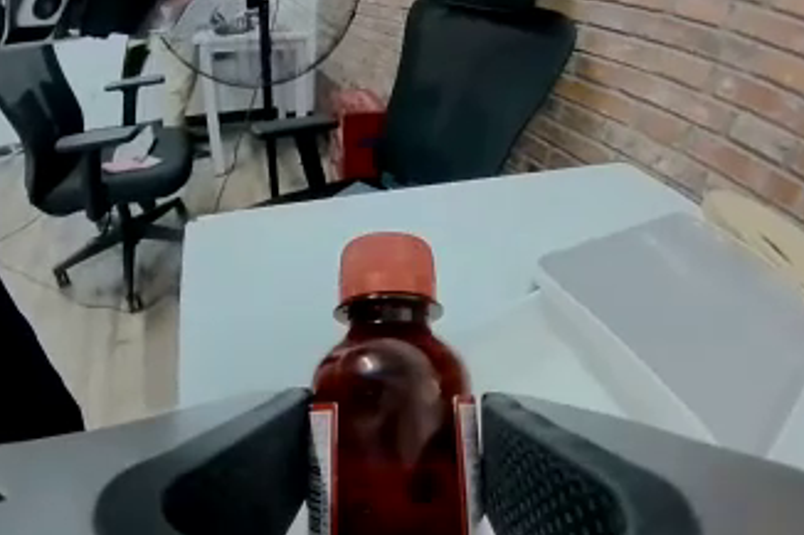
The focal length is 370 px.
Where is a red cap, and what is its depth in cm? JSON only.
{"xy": [385, 267], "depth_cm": 11.6}
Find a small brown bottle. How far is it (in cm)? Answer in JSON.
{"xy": [393, 464], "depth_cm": 9.6}
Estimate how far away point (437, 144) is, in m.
0.97
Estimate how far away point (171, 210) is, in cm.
169.7
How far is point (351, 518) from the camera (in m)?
0.09
